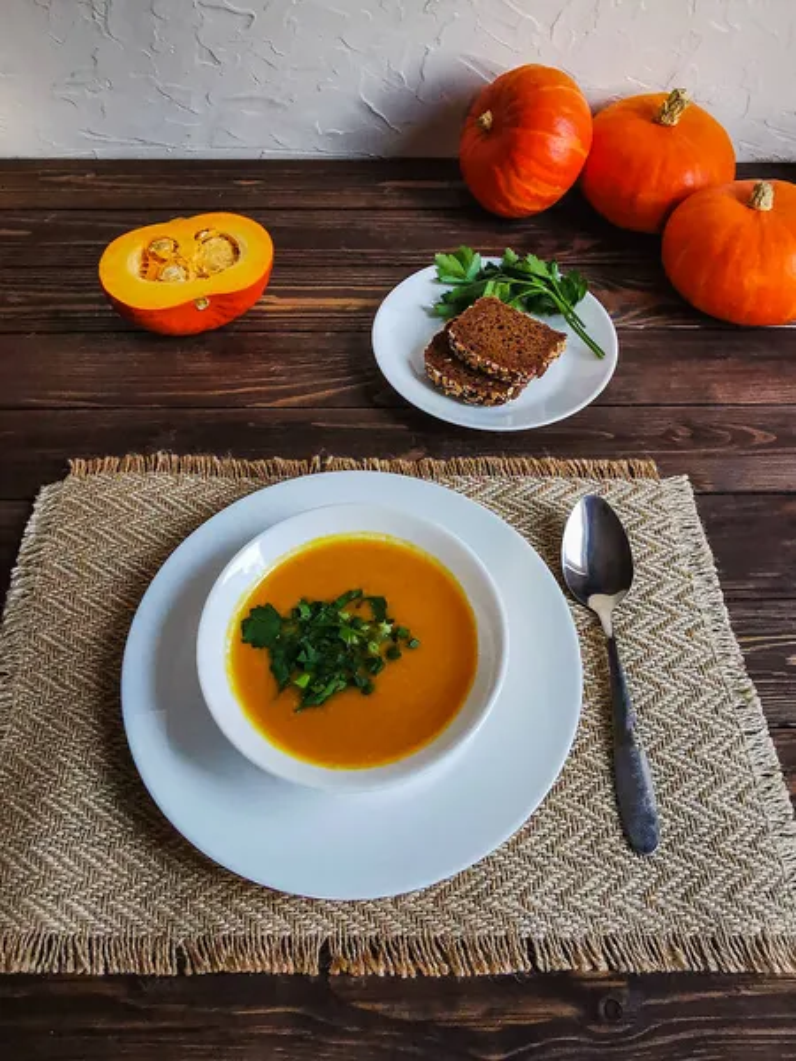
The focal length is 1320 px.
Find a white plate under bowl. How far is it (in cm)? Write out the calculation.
Position in the image: (367, 819)
Edges: (126, 731), (579, 702)
Apparent span = sqrt((579 - 126)^2 + (731 - 702)^2) = 454 px
Physical span: about 23.9 cm
Depth = focal length * physical span / apparent span = 1320 * 23.9 / 454 = 69.5 cm
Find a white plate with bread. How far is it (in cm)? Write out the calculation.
Position in the image: (494, 366)
Edges: (374, 340), (609, 377)
Apparent span = sqrt((609 - 374)^2 + (377 - 340)^2) = 238 px
Physical span: about 16.3 cm
Depth = focal length * physical span / apparent span = 1320 * 16.3 / 238 = 90.4 cm
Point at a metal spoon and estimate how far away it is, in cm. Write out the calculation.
Position in the image: (604, 593)
Edges: (589, 494), (646, 851)
Apparent span = sqrt((646 - 589)^2 + (851 - 494)^2) = 362 px
Physical span: about 21.7 cm
Depth = focal length * physical span / apparent span = 1320 * 21.7 / 362 = 79.1 cm
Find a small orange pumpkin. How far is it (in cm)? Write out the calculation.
Position in the image: (188, 273)
Edges: (103, 289), (273, 257)
Apparent span = sqrt((273 - 103)^2 + (289 - 257)^2) = 173 px
Physical span: about 12.2 cm
Depth = focal length * physical span / apparent span = 1320 * 12.2 / 173 = 93.1 cm
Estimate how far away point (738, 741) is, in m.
0.743
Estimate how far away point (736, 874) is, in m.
0.700
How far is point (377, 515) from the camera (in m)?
0.757
